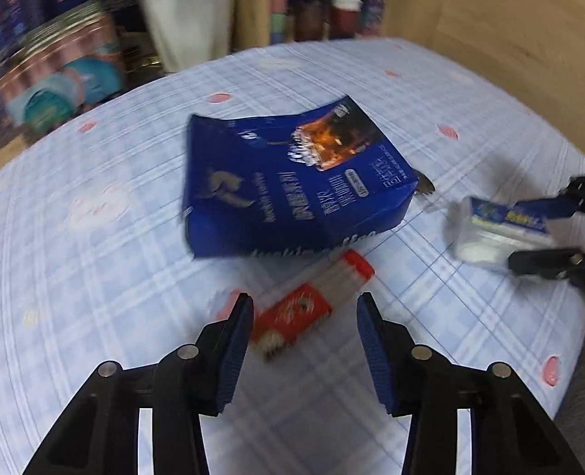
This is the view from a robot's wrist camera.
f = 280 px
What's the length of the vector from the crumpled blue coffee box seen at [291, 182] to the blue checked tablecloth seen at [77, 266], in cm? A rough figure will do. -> 17
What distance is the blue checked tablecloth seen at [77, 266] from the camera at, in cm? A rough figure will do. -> 16
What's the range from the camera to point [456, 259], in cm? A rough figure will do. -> 18
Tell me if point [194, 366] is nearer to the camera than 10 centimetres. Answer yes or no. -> Yes
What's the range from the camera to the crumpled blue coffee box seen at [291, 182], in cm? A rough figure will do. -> 19
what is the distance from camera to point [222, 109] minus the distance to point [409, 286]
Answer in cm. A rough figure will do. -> 11
